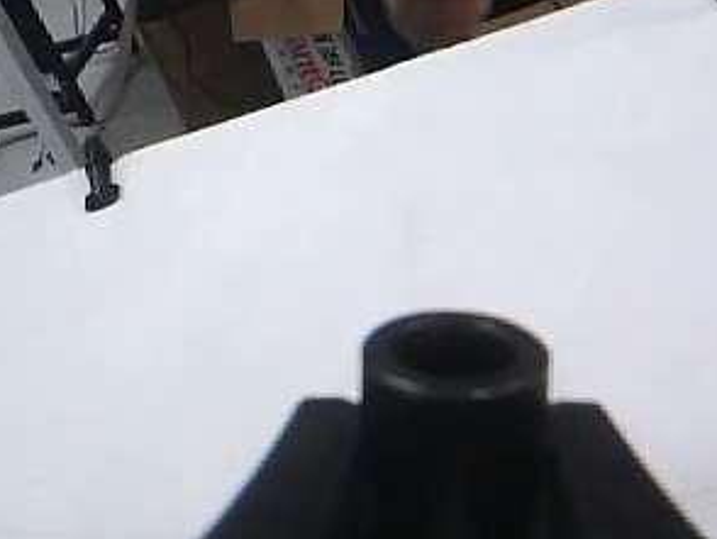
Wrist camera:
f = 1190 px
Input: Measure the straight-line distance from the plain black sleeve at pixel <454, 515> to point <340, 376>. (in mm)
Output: ~438 millimetres.
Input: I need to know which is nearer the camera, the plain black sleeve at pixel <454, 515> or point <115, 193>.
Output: The plain black sleeve at pixel <454, 515>.
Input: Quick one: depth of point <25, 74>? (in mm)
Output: ~2058 millimetres.
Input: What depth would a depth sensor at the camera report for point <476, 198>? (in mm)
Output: ~614 millimetres.
